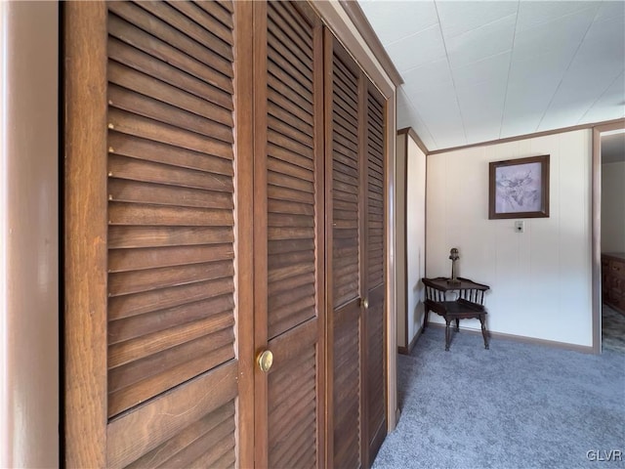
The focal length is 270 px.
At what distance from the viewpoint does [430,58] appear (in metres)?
1.55

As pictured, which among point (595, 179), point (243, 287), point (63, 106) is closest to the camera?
point (63, 106)

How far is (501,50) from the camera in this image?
1492 mm

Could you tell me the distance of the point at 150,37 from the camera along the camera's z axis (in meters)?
0.49

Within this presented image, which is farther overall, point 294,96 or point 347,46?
point 347,46

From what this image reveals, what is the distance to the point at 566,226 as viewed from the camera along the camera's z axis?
109 inches

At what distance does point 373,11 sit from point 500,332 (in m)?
3.37

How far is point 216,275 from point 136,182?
24 cm

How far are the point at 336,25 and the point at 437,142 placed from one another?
2.45m

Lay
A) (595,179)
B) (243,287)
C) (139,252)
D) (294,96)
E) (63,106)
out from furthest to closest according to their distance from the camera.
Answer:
(595,179)
(294,96)
(243,287)
(139,252)
(63,106)

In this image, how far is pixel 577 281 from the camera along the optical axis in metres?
2.73

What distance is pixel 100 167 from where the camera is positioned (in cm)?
42

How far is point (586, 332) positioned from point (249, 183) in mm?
3690

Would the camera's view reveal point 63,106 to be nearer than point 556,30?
Yes

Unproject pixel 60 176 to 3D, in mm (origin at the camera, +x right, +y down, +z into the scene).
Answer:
(-365, -84, 390)

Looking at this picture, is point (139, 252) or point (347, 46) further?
point (347, 46)

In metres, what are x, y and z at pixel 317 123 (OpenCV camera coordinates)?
(0.02, -0.39, 0.96)

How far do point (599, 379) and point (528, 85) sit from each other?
2.42m

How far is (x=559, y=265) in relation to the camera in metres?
2.80

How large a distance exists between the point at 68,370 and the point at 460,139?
351 cm

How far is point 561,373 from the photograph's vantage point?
7.61 ft

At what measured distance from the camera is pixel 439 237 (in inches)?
134

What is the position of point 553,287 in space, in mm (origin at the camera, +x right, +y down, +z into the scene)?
(2520, 557, 2828)
